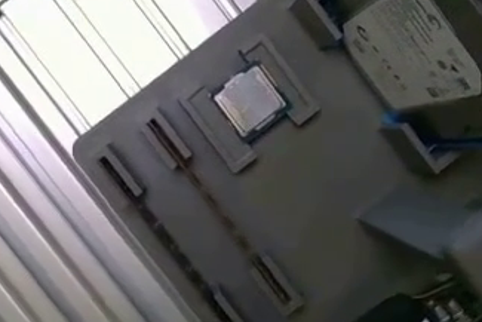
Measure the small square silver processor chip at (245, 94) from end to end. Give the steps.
True size ≈ 3.5 cm
Opposite edges: (233, 76), (266, 125)
Size in pixels = √((266 − 233)² + (125 − 76)²) = 59 px
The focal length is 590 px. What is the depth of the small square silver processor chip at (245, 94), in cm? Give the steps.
Depth = focal length × true size / size in pixels = 590 × 3.5 / 59 = 35.0 cm
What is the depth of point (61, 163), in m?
0.37
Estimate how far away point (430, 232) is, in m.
0.26
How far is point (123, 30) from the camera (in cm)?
36.3
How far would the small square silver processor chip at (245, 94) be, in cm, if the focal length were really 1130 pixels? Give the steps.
Depth = focal length × true size / size in pixels = 1130 × 3.5 / 59 = 67.0 cm
